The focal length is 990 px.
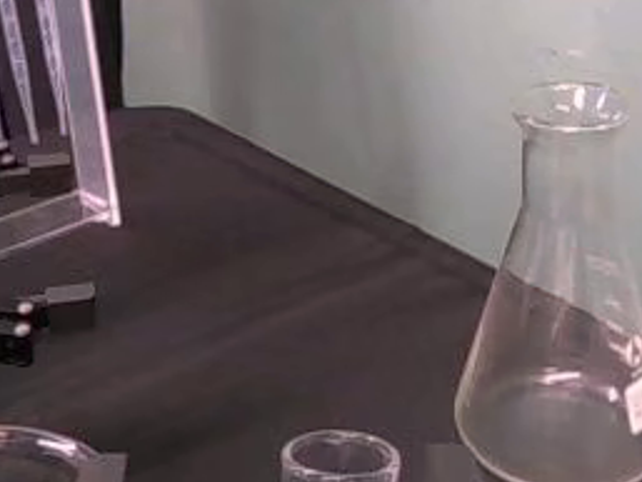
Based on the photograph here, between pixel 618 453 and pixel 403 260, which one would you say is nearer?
pixel 618 453

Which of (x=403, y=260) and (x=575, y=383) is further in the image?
(x=403, y=260)

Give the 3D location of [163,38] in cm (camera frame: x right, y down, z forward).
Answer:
(-23.5, -30.2, 143.3)

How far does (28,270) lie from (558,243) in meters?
0.344

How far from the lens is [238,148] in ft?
2.436

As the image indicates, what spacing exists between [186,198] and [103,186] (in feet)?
0.200

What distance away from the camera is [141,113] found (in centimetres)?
82.7

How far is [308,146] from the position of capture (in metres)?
1.199

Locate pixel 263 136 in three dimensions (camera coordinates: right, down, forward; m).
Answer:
(-0.077, -0.139, 1.285)

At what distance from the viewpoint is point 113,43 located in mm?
1236

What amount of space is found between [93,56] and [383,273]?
0.714ft

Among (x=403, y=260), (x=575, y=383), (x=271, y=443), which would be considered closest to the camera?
(x=575, y=383)

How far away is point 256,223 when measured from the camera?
0.629 metres

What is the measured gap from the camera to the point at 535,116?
0.365 metres

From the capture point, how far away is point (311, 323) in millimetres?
526

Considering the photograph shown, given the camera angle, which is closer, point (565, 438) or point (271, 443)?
point (565, 438)

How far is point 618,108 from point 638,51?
0.429 m

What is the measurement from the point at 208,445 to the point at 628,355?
0.591 feet

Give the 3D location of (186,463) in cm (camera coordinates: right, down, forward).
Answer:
(-5.9, 9.6, 43.4)

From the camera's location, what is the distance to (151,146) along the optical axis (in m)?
0.754

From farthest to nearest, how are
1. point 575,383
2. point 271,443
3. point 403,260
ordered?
point 403,260 > point 271,443 > point 575,383

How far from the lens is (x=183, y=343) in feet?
1.693

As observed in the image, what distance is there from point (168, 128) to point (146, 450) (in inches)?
15.35
